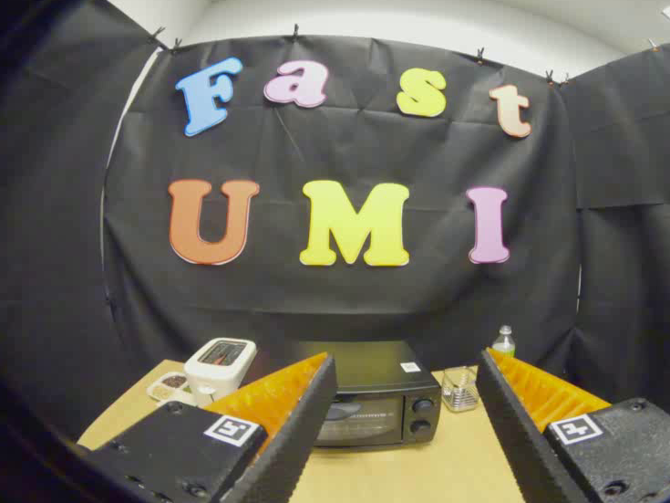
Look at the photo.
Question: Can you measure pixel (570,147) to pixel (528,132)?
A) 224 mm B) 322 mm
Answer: A) 224 mm

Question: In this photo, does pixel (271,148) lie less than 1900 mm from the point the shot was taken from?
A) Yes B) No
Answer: A) Yes

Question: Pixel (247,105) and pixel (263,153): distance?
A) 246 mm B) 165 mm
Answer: A) 246 mm

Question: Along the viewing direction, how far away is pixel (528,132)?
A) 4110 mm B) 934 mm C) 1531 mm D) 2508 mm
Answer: B) 934 mm

